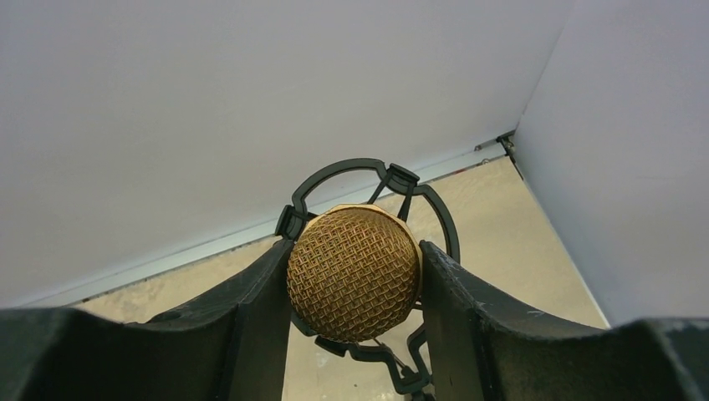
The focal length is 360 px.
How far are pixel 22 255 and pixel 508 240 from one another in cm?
60.6

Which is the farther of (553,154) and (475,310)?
(553,154)

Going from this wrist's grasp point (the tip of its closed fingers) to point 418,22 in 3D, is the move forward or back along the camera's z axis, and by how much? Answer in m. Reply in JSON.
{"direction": "forward", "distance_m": 0.165}

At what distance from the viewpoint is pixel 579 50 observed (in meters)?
0.36

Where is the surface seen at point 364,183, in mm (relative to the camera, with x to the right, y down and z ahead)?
(4, -32, 531)

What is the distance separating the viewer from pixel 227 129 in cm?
35.4

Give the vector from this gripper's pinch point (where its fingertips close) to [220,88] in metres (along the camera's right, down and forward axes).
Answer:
(-0.119, -0.126, 0.161)

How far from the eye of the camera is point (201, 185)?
1.381ft

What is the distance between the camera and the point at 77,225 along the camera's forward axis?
414 mm

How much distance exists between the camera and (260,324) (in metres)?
0.07

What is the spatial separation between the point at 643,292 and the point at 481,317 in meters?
0.42

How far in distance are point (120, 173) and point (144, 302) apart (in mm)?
236

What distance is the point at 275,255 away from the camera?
12.1 centimetres

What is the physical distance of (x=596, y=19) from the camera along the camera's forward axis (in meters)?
0.33

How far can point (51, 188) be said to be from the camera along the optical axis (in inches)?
13.74

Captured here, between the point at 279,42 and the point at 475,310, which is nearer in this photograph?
the point at 475,310

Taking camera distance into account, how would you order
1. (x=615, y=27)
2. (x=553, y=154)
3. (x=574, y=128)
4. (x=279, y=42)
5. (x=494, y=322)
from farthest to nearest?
(x=553, y=154) > (x=574, y=128) > (x=615, y=27) > (x=279, y=42) > (x=494, y=322)

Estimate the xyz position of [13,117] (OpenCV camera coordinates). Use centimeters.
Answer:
(-26.3, -6.7, 27.2)

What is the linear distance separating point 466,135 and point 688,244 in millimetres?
281

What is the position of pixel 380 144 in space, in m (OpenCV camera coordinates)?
(0.024, -0.077, 0.464)

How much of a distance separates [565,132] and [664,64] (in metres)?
0.15

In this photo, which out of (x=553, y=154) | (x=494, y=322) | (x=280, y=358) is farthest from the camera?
(x=553, y=154)

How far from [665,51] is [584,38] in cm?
9.1

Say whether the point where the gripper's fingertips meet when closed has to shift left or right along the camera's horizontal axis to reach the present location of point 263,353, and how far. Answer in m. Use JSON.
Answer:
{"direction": "left", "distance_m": 0.020}

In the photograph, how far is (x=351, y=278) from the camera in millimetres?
117

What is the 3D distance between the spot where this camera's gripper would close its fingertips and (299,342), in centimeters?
35.5

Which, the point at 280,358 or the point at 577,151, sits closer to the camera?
the point at 280,358
